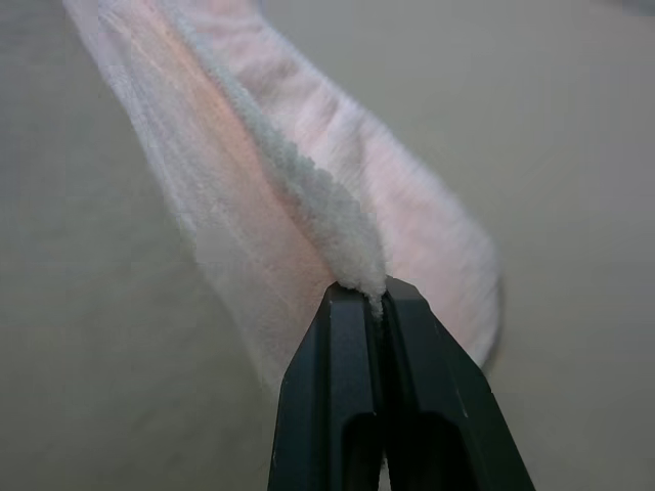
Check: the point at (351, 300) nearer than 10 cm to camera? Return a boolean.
true
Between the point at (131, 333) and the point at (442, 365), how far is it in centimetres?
13.2
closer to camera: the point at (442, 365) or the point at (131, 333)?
point at (442, 365)
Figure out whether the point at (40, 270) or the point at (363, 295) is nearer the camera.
point at (363, 295)
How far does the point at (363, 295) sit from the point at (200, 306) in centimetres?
10.1
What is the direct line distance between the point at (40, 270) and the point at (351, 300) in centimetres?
15.5
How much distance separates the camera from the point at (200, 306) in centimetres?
16.3
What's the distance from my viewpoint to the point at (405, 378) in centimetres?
6.3
